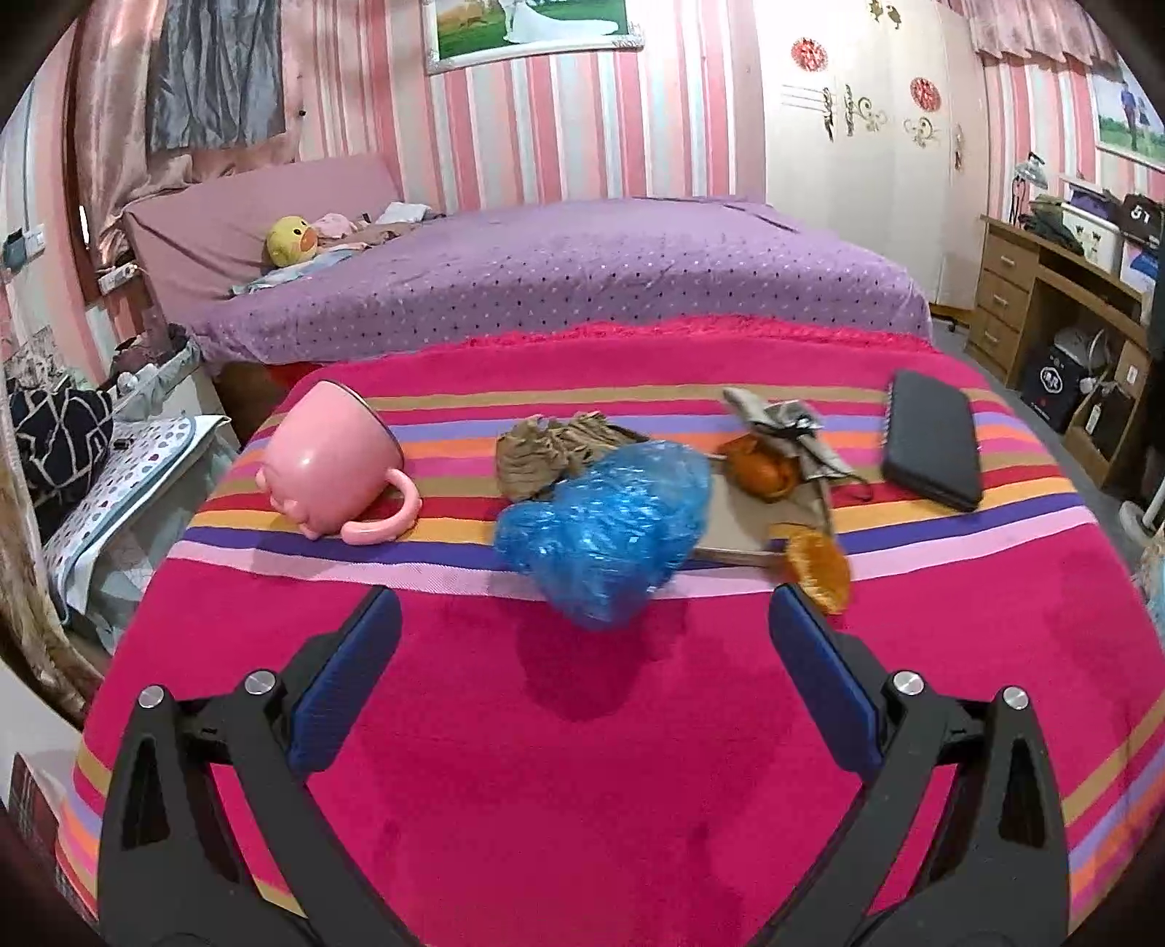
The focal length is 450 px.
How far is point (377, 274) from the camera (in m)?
1.02
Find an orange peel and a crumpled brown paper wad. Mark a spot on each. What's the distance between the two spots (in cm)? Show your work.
Orange peel: pixel (761, 467), depth ≈ 22.7 cm
Crumpled brown paper wad: pixel (543, 452), depth ≈ 22.5 cm
Difference in the image plane ≈ 11.5 cm
Depth difference = 22.7 − 22.5 = 0.2 cm
Distance = √(difference in the image plane² + depth difference²) = √(11.5² + 0.2²) = 11.5 cm
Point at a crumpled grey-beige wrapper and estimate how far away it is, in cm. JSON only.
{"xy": [783, 427], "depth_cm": 20.9}
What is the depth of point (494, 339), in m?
0.40
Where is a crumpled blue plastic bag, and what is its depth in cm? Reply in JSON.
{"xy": [609, 532], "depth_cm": 16.4}
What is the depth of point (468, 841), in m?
0.11
